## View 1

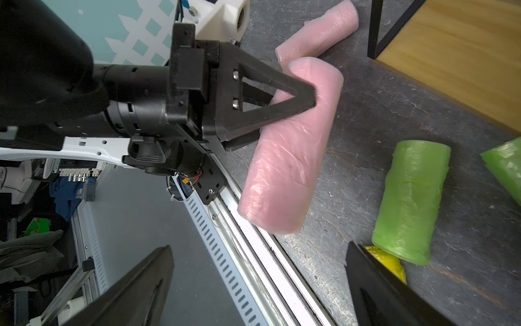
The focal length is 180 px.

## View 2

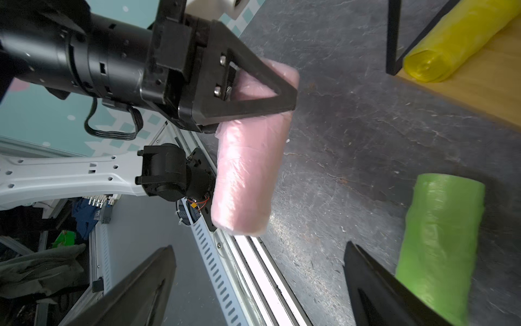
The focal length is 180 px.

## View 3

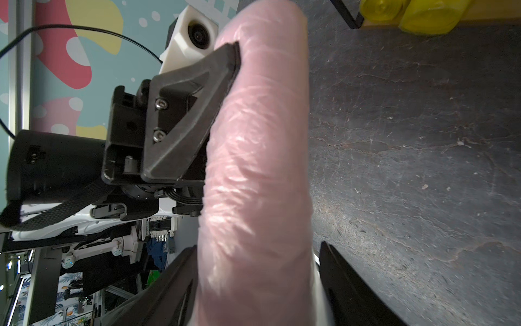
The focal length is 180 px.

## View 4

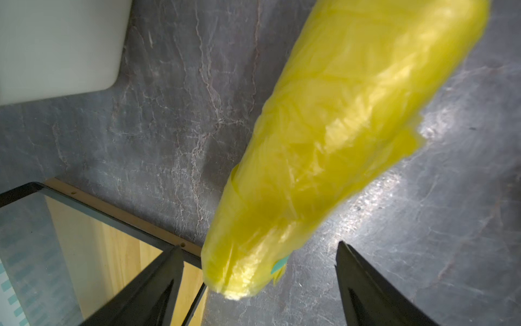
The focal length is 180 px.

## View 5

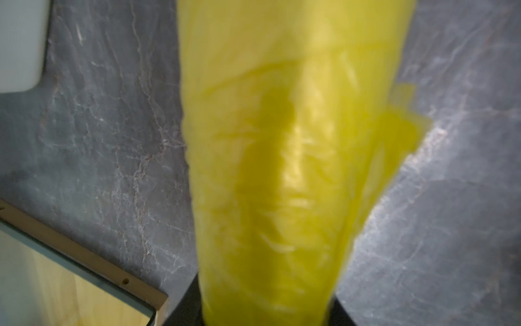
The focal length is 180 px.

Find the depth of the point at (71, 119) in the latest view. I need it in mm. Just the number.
114

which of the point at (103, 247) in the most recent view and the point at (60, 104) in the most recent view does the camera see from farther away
point at (103, 247) in the most recent view

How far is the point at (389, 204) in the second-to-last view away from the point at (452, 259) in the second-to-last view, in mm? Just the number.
53

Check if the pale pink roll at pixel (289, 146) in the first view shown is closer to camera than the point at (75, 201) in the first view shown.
yes

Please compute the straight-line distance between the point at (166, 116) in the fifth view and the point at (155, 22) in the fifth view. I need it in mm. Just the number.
39

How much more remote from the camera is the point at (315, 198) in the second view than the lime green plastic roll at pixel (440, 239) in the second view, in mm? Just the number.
117

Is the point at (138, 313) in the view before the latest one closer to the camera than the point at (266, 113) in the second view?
yes

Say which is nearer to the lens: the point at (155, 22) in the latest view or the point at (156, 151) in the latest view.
point at (155, 22) in the latest view

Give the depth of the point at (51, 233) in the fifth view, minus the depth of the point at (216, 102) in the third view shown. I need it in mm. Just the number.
67

